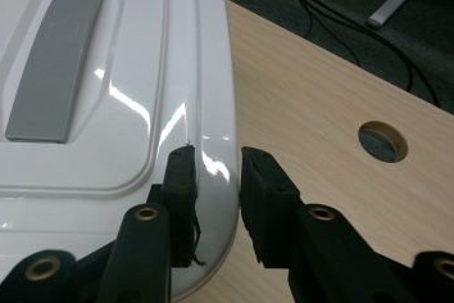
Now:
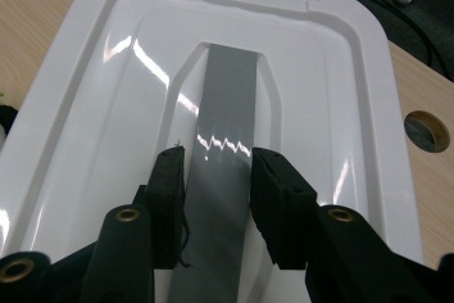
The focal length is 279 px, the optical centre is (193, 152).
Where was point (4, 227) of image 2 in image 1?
out of view
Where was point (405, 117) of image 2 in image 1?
[360, 129]
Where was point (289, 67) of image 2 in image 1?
[175, 83]
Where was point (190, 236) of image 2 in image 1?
moved
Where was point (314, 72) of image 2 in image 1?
[202, 85]
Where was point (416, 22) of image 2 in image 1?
[391, 42]
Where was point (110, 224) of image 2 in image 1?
on the gripper
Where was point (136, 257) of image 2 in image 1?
on the gripper
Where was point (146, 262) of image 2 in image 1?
on the gripper
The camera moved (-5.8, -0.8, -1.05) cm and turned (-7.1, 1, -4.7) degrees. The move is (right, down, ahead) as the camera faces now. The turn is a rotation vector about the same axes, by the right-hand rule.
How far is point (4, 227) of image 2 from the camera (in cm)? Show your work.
In image 1: out of view, so can't triangulate
Estimated depth ≈ 8.4 cm
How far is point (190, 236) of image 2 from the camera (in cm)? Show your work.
In image 1: it moved, so can't triangulate
Estimated depth ≈ 9.1 cm
